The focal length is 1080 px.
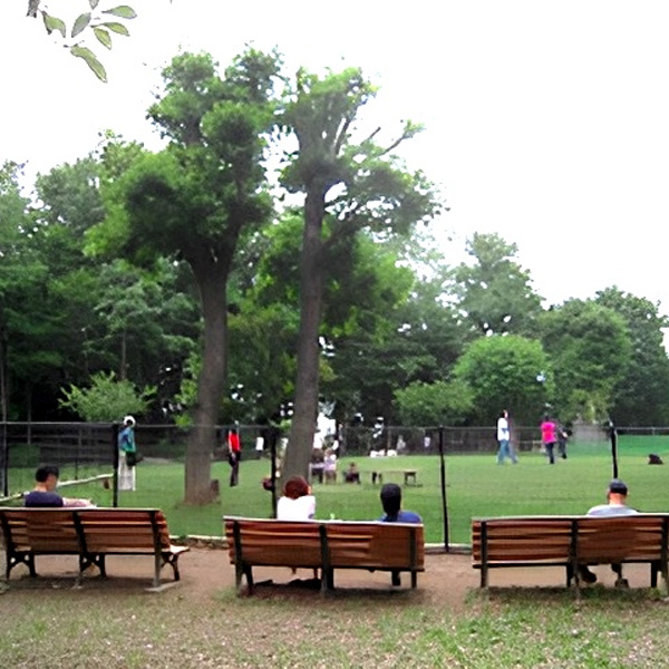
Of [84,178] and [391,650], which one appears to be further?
[84,178]

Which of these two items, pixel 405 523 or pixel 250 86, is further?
pixel 250 86

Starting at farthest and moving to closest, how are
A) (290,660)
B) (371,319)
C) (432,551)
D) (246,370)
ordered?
(246,370) > (371,319) > (432,551) > (290,660)

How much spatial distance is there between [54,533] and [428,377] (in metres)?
64.3

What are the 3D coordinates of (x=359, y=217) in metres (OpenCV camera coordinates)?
(0.57, -2.66, 24.67)

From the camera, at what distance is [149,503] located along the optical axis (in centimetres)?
1933

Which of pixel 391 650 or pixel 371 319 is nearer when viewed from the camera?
pixel 391 650

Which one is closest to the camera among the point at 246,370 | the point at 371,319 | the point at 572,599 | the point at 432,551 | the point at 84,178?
the point at 572,599

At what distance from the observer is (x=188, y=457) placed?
1870cm

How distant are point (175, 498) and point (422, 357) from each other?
54.3m

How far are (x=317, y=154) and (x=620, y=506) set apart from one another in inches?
566

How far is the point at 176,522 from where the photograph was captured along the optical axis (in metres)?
18.0

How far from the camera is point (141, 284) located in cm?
5409

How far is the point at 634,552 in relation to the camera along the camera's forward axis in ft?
34.4

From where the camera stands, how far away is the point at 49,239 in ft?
181

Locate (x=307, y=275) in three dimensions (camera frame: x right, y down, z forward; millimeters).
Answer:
(-625, -1339, 24688)

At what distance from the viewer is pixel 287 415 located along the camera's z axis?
2260 inches

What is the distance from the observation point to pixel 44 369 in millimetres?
56312

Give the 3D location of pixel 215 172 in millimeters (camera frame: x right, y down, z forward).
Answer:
(-2617, -3575, 23781)

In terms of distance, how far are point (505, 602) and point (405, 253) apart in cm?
6939

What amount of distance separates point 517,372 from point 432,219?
128 ft

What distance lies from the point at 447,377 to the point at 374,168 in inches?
2026

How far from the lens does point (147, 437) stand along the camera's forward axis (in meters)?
20.3
